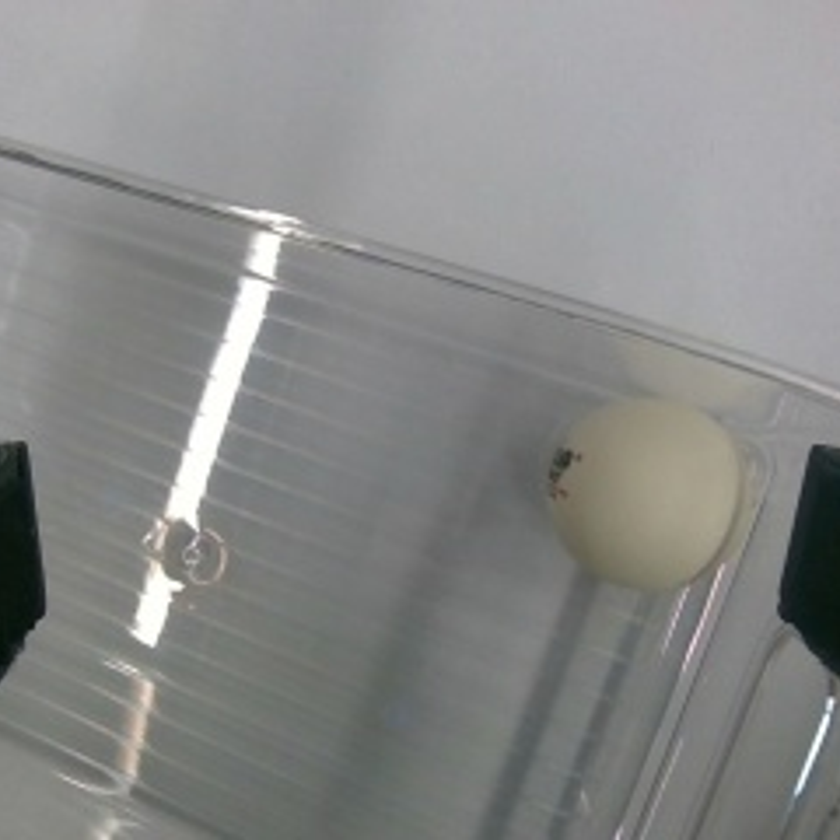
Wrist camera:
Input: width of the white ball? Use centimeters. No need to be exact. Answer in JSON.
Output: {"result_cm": 4}
